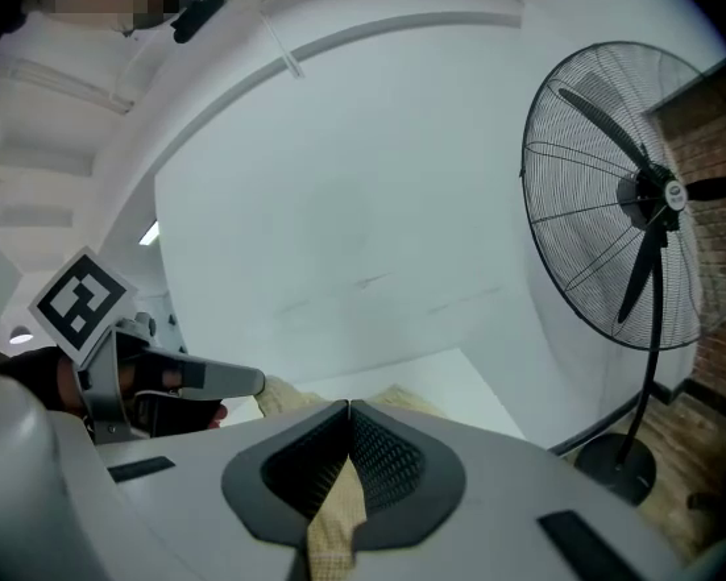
Depth of the point at (x=522, y=314) from the viewer? Approximately 21.4 in.
Depth of the point at (x=318, y=414) from the viewer? Approximately 3.5 in.
Depth of the point at (x=443, y=224) from the viewer? Approximately 22.6 in.
Depth of the point at (x=200, y=461) from the viewer? Approximately 1.5 in.
Depth of the point at (x=457, y=187) from the viewer? Approximately 21.9 in.
Depth of the point at (x=233, y=279) from the viewer? Approximately 28.3 in.
Please verify whether the lens is less than 9 in from the point at (x=465, y=214). True or false? False.
How distant is the point at (x=443, y=224) from the point at (x=200, y=461)? Approximately 26.0 in.
